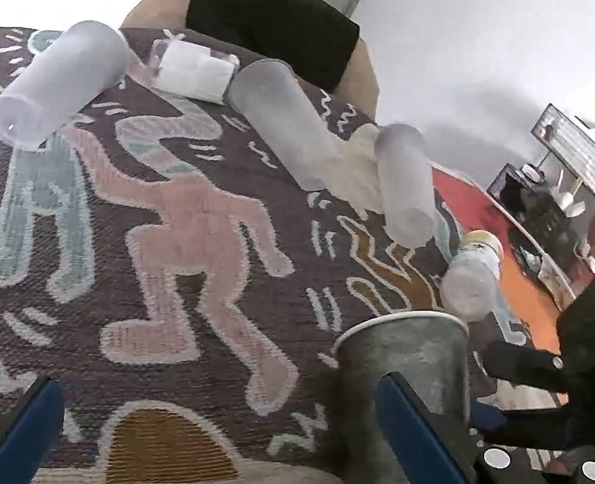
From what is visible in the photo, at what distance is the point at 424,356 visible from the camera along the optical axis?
197 millimetres

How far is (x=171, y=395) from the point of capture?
19.3 centimetres

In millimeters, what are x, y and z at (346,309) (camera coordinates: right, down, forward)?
(40, 54, 315)

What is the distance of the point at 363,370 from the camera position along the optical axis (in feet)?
0.683

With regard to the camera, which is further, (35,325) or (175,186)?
(175,186)

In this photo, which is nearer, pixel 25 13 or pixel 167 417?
pixel 167 417

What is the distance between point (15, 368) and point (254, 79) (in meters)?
0.382

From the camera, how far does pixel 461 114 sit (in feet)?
3.873

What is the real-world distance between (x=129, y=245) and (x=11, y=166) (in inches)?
4.74

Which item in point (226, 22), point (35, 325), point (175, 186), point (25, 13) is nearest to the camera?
point (35, 325)

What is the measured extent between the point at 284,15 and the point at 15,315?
64.5cm

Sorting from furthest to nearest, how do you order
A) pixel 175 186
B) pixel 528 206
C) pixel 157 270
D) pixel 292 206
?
pixel 528 206
pixel 292 206
pixel 175 186
pixel 157 270

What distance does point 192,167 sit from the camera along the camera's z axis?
346mm

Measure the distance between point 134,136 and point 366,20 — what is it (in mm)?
1654

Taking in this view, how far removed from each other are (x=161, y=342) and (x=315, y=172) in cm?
24.8

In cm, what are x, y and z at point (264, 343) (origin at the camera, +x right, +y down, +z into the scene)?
(-2.0, 6.6, 25.0)

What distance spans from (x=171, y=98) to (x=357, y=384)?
1.245ft

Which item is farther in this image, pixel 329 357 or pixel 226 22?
pixel 226 22

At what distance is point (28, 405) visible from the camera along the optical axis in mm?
77

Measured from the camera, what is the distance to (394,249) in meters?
0.426

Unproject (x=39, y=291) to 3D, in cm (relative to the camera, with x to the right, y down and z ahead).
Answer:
(-14.7, 2.7, 19.0)

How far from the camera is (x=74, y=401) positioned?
0.161m

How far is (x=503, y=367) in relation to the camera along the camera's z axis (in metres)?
0.166
